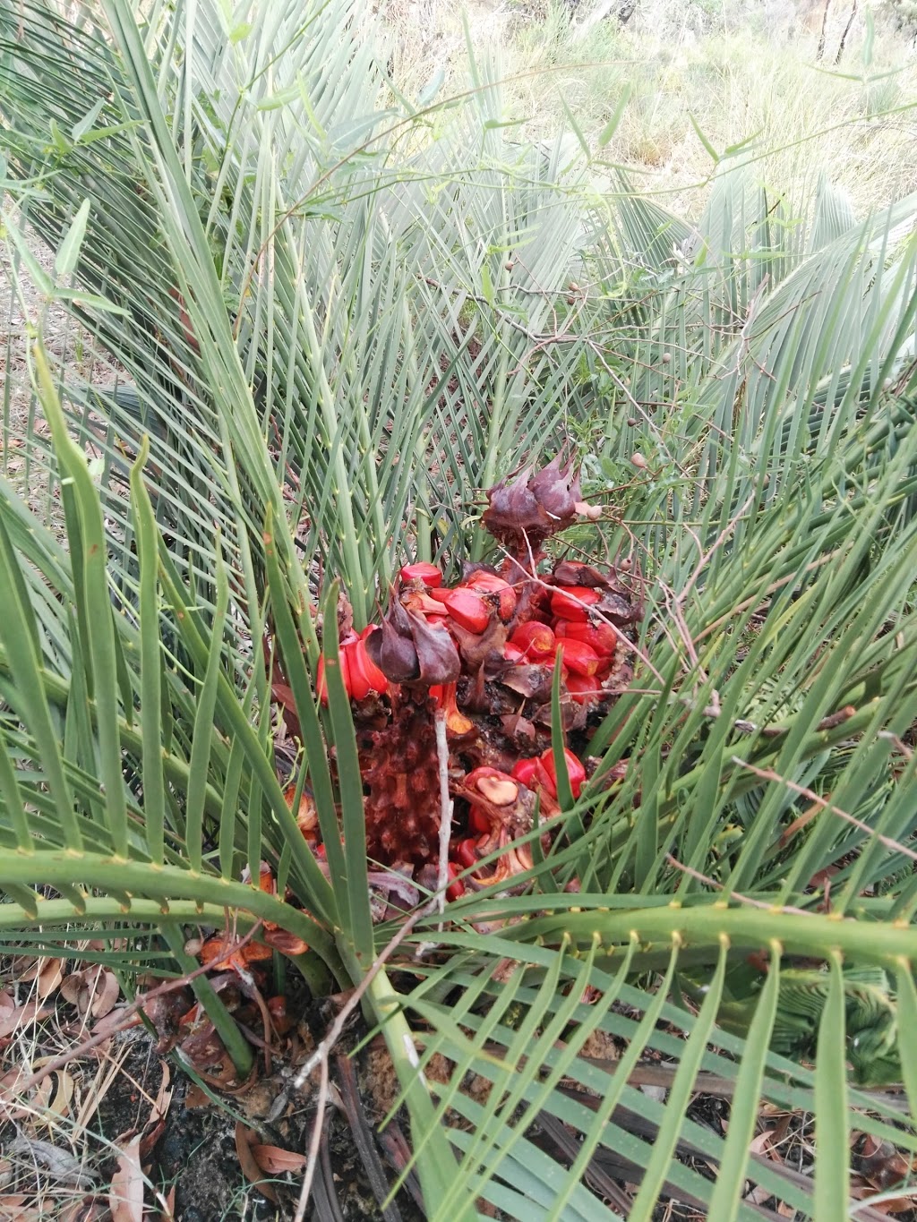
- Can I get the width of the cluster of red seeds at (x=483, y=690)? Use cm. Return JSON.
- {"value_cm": 20.7}
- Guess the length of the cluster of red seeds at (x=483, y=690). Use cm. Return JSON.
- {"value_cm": 33.4}
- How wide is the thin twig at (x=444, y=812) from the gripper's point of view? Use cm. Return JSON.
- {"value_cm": 0.8}
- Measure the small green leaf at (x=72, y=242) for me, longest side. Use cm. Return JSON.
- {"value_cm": 4.9}
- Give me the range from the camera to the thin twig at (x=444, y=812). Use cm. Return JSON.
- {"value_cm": 70.0}
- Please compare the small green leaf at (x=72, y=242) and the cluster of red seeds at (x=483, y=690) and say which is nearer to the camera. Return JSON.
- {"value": "small green leaf"}
